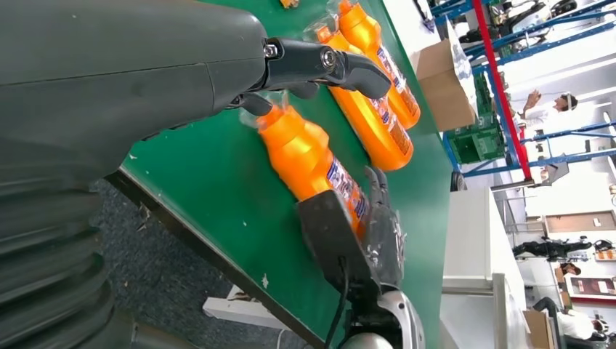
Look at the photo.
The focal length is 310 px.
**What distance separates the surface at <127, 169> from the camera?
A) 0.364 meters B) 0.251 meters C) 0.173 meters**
B) 0.251 meters

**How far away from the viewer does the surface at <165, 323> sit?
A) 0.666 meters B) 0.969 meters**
B) 0.969 meters

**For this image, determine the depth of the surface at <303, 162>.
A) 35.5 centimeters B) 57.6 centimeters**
A) 35.5 centimeters

